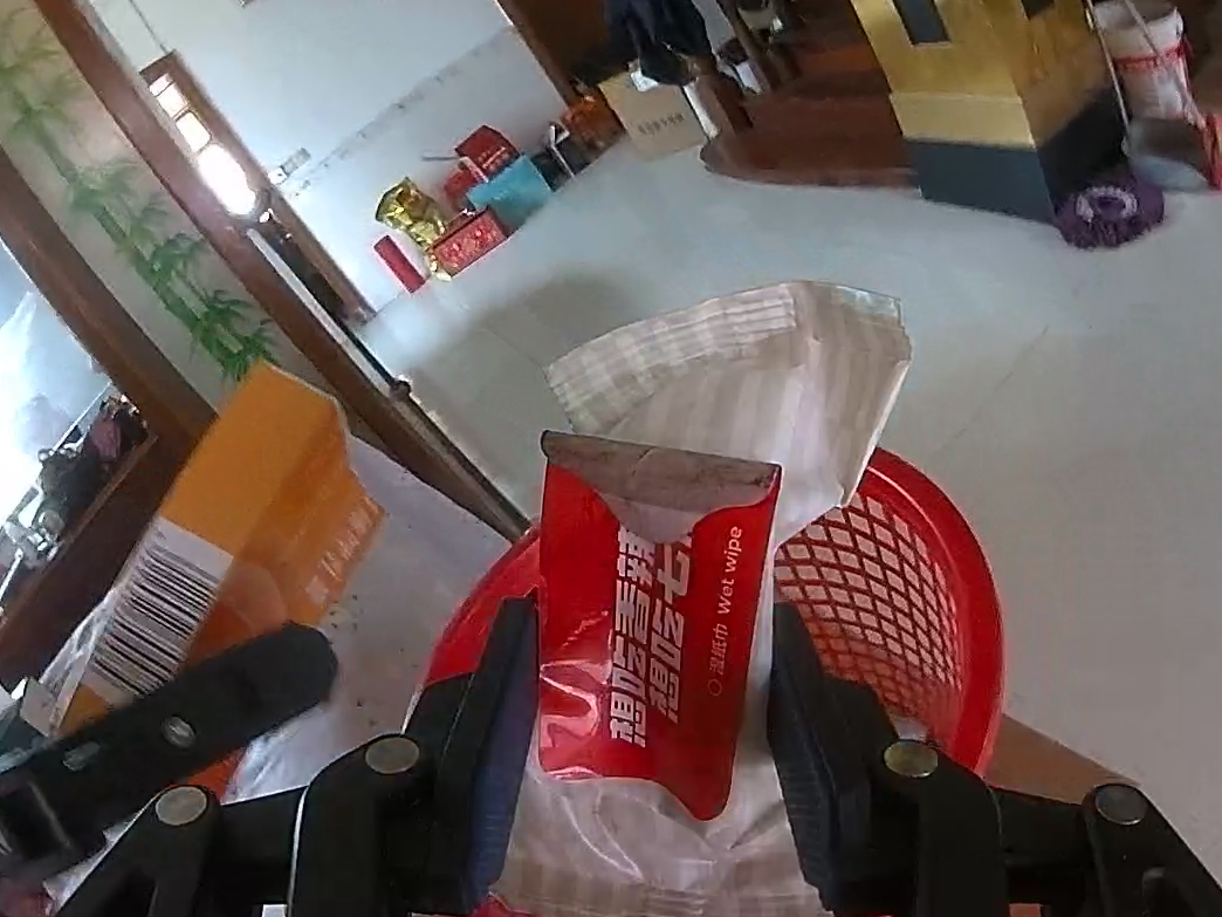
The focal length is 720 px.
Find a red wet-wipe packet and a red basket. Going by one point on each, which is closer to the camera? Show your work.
Red wet-wipe packet: at (653, 540), depth ~ 10.9 cm
Red basket: at (893, 593), depth ~ 23.4 cm
Compare the depths: 10.9 < 23.4
Answer: red wet-wipe packet
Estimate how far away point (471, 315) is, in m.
3.23
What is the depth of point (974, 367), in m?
1.35
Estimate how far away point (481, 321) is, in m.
3.11
